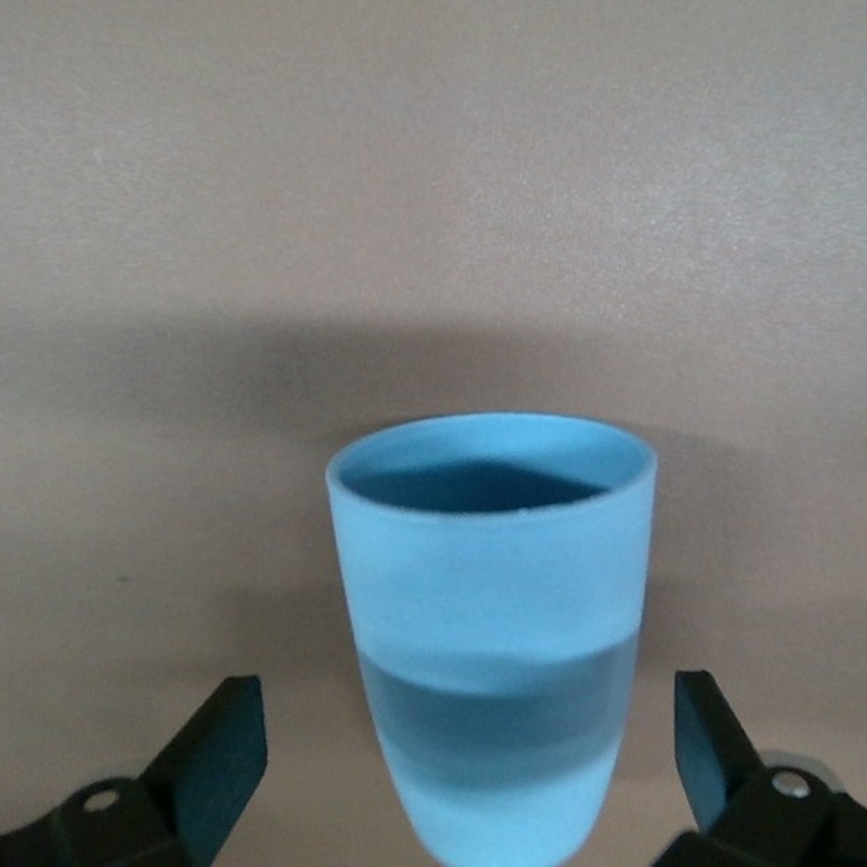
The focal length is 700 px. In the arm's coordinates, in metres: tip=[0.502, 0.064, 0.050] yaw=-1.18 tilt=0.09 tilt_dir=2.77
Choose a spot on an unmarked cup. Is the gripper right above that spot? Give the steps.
Unmarked cup: at (495, 528)
Going straight down, the gripper lands at: (474, 676)
Offset right in the image ~ 0.007 m
Offset up in the image ~ 0.039 m
Image right, in the arm's axes = (cos(yaw), sin(yaw)) = (cos(-1.18), sin(-1.18)) = (0.381, -0.925)
Image up, in the arm's axes = (-sin(yaw), cos(yaw)) = (0.925, 0.381)
Move = offset right * image right + offset up * image up = 0.007 * (0.381, -0.925) + 0.039 * (0.925, 0.381) = (0.039, 0.008) m
Goal = tip + move = (0.502, 0.064) + (0.039, 0.008) = (0.541, 0.072) m
Distance to move = sqrt(0.039**2 + 0.008**2) = 0.040 m
Lined up (within 0.02 m)? 0.040 >= 0.02, so no
